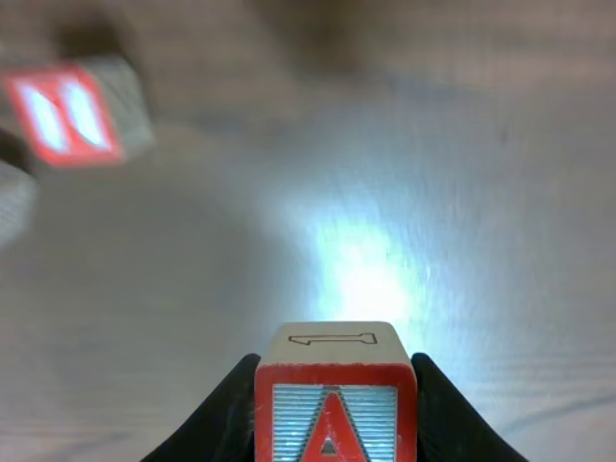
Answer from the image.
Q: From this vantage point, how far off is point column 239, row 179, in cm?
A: 18.6 cm
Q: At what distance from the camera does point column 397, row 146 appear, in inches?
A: 6.9 in
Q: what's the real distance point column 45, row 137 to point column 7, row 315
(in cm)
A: 13.3 cm
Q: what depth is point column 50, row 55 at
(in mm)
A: 169 mm
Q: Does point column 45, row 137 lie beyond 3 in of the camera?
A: yes
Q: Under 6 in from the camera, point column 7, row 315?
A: no
